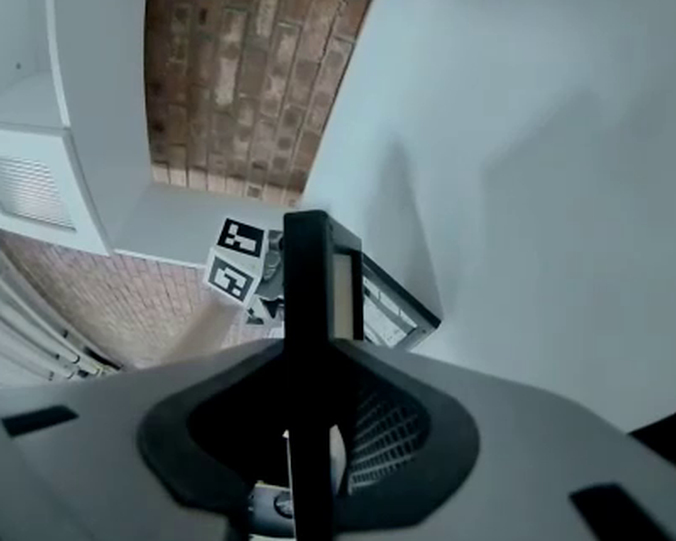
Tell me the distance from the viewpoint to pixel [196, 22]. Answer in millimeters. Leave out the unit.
326

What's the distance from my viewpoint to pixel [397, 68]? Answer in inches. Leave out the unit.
14.8

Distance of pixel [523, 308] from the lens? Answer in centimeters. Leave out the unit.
18.4

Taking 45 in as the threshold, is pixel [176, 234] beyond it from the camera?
No

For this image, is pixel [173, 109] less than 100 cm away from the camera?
Yes

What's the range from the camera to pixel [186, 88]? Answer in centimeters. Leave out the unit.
44.2

